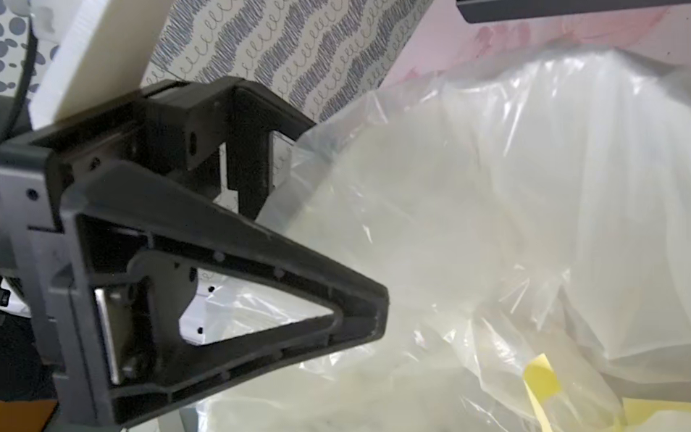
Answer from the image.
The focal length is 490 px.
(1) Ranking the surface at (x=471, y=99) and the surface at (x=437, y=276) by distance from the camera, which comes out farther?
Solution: The surface at (x=437, y=276)
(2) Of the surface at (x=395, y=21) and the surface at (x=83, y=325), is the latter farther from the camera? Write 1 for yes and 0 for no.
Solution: 0
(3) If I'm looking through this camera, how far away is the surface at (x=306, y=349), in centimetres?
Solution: Around 15.7 cm
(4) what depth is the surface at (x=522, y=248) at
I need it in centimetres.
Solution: Around 19.8 cm
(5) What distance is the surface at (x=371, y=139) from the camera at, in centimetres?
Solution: Around 17.8 cm
